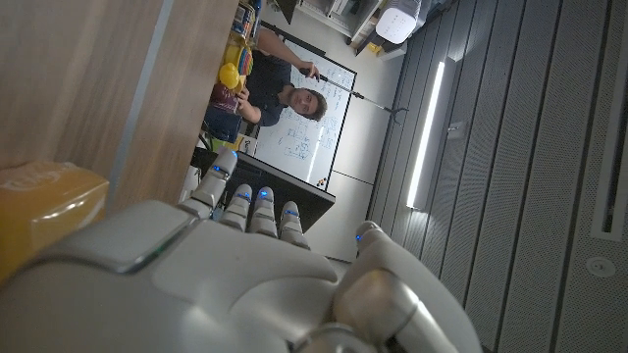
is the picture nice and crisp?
not really, it's a bit soft and grainy.
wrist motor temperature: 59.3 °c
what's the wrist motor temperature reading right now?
59.3 °c
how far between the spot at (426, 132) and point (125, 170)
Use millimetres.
1897 millimetres.
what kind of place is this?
an indoor room, like an office or lab
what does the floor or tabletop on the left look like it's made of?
it looks like wood, or something with a wood-grain finish.
